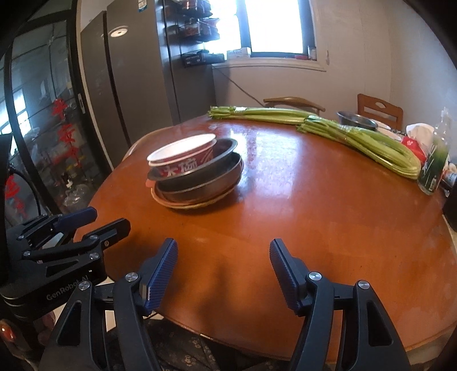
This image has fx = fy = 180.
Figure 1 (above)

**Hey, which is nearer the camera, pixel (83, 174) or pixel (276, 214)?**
pixel (276, 214)

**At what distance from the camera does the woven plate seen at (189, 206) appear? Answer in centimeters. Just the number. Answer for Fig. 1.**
23

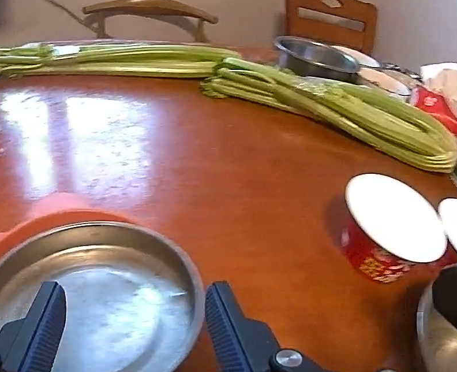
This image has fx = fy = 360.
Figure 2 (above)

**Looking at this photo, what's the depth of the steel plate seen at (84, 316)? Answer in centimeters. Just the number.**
19

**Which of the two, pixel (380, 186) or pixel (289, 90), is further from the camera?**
pixel (289, 90)

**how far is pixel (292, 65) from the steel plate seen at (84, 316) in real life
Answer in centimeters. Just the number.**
53

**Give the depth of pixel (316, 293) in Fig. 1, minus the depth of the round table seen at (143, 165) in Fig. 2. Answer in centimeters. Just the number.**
-30

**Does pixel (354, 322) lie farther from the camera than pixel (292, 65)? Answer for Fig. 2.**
no

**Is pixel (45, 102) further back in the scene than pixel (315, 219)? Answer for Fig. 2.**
yes

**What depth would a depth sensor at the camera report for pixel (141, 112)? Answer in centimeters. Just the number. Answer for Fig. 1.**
95

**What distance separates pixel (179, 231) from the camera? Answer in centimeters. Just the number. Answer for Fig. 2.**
30

